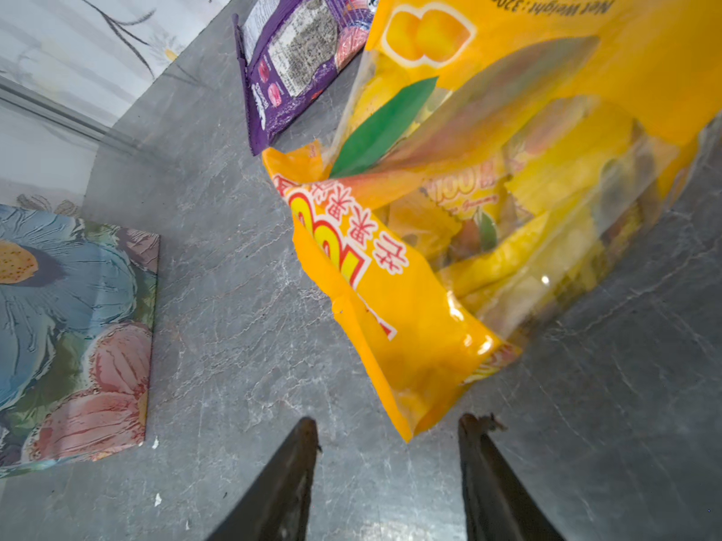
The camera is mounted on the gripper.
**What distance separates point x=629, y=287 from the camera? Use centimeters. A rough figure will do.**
~10 cm

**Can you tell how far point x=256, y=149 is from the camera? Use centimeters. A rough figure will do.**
~27 cm

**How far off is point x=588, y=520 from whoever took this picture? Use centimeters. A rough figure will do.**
~10 cm

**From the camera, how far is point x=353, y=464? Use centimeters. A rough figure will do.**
~16 cm

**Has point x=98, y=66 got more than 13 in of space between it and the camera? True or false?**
true

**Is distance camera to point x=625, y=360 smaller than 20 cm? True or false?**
true

